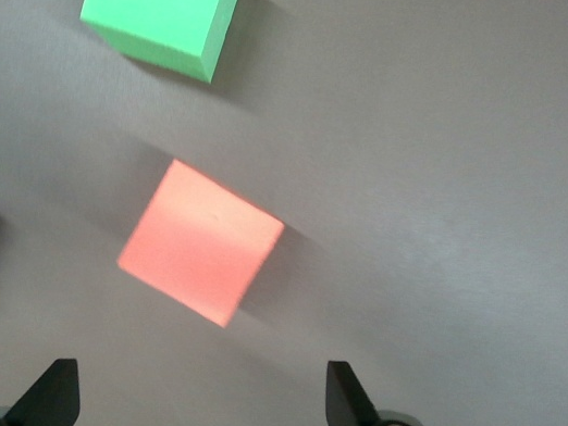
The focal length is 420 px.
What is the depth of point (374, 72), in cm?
24.9
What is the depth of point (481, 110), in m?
0.25
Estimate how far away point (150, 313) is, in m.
0.27
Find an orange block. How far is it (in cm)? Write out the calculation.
Position in the image: (199, 245)
Endpoints: (144, 211), (254, 275)
Size in the image = sqrt((254 - 144)**2 + (275 - 211)**2) = 127 px
Real size ~ 6.2 cm
Depth = focal length * real size / size in the image = 420 * 6.2 / 127 = 20.5 cm
